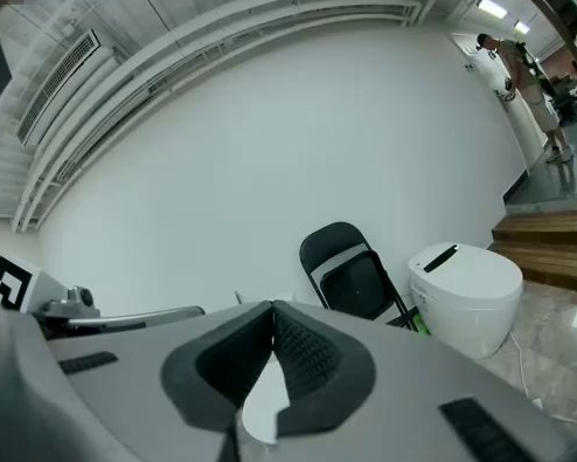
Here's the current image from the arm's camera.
(1) From the camera, how far is pixel column 134, row 153?
Solution: About 1157 mm
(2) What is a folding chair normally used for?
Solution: A folding chair is normally used to provide portable seating that can be stored flat.
(3) what is distance of pixel column 390, row 194 to the camera
Solution: About 1175 mm
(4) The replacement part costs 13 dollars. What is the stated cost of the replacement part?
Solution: 13 dollars
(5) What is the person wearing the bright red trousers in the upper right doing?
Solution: The person in the upper right is standing, but is wearing beige clothing rather than bright red trousers.
(6) Depth to the chair at column 354, row 273, please.
Solution: About 1035 mm
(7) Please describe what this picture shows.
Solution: The picture shows a wide-angle view of a room with a large white wall, a black folding chair, a white toilet, a person standing near wooden steps, and dark gripper fingers above a grey surface in the foreground.
